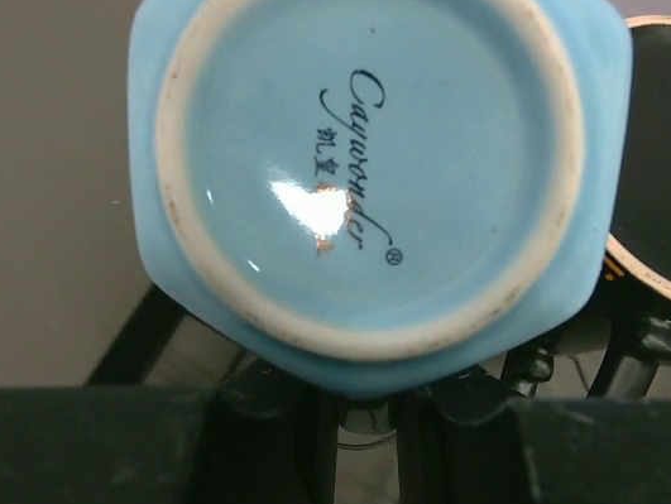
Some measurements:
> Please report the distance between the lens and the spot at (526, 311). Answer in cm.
It's about 7.7 centimeters away.
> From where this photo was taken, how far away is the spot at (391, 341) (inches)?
I'd estimate 2.9 inches.
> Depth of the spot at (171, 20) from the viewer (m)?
Roughly 0.076 meters from the viewpoint.
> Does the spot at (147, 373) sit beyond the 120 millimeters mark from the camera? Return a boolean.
True
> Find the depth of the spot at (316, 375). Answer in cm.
About 8.0 centimeters.
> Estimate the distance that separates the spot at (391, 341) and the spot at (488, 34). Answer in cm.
Straight line: 4.7 centimeters.
